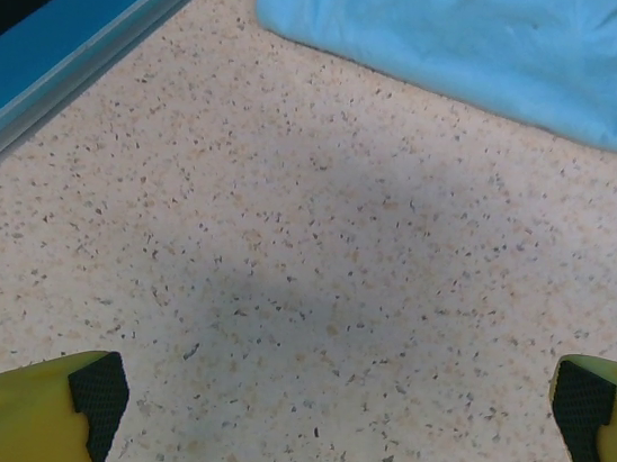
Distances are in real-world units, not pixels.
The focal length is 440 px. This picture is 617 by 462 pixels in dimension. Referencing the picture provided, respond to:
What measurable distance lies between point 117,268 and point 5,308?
4.5 cm

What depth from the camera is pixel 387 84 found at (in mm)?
253

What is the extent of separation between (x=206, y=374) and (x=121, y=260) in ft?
0.211

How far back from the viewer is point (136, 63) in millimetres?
250

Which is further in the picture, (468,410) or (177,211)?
(177,211)

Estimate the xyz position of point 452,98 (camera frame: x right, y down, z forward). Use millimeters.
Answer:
(83, -77, 246)

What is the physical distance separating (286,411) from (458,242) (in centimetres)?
11.0

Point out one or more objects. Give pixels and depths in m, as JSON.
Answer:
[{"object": "blue rail", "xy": [81, 48], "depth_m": 0.256}]

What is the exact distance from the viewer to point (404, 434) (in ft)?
0.555

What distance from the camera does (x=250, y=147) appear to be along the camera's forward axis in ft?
0.746

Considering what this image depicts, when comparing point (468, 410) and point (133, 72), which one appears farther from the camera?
point (133, 72)

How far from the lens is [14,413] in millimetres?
69

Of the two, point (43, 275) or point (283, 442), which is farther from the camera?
point (43, 275)

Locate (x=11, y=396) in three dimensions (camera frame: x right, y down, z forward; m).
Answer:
(-0.048, 0.027, 0.074)

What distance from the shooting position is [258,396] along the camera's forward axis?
0.173m

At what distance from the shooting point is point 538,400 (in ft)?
0.579

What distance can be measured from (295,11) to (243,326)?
178 mm

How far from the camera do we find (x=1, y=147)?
0.220m
